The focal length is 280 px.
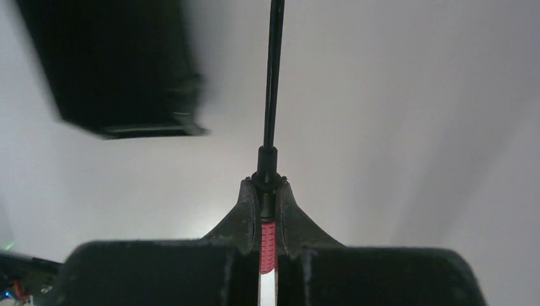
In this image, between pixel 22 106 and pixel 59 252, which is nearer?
pixel 22 106

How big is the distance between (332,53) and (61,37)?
0.801 feet

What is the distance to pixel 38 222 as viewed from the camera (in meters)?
0.411

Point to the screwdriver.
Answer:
[267,245]

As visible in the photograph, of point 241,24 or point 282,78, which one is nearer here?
point 241,24

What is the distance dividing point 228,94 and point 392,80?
18.1cm

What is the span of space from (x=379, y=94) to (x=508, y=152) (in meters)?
0.184

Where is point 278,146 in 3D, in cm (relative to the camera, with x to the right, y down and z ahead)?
(0.8, -0.8, 33.9)

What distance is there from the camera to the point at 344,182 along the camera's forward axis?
35.9 centimetres

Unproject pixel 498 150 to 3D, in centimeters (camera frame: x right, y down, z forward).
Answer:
(27.6, -0.4, 33.1)

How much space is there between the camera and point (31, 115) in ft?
1.089

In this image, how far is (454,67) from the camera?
0.289 m

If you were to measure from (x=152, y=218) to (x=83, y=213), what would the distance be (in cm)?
10.3

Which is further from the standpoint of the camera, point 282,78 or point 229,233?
point 282,78

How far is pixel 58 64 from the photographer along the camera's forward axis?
0.231 meters

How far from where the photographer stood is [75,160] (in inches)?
14.13

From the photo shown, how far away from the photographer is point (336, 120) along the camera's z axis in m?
0.321

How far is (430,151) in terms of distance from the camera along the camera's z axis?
33.5cm
